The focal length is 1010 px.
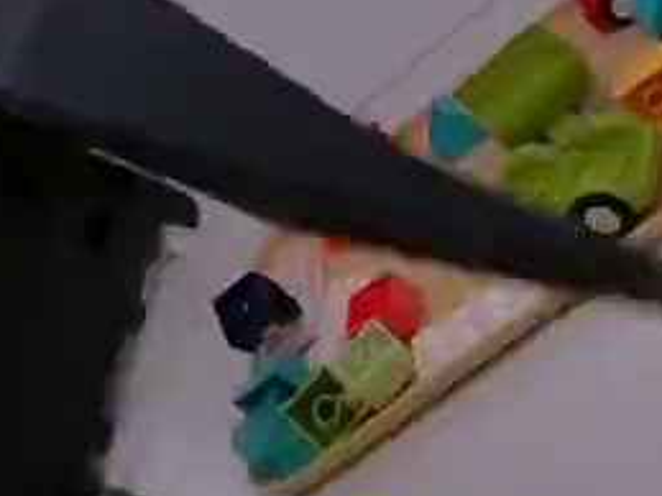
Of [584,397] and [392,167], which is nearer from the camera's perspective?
[392,167]

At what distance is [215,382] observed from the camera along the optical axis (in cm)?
64.7

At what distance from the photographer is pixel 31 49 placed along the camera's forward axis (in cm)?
11.0

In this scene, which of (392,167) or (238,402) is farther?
(238,402)

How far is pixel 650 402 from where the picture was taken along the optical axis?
372mm

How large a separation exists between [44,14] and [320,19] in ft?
2.229

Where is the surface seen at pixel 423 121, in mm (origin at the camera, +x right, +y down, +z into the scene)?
(64, -87, 686)

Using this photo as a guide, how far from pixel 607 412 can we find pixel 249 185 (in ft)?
1.006

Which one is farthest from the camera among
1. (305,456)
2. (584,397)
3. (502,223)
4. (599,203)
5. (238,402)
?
(238,402)

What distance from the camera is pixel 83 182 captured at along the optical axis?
0.132 meters

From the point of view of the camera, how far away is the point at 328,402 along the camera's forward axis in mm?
489

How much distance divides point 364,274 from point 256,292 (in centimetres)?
6.6

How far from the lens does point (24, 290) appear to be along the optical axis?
127 millimetres

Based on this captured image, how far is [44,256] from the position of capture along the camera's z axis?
129 millimetres

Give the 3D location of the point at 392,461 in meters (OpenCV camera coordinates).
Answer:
(0.029, 0.097, 0.461)

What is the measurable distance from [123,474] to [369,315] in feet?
0.757

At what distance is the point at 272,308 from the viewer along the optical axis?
1.852ft
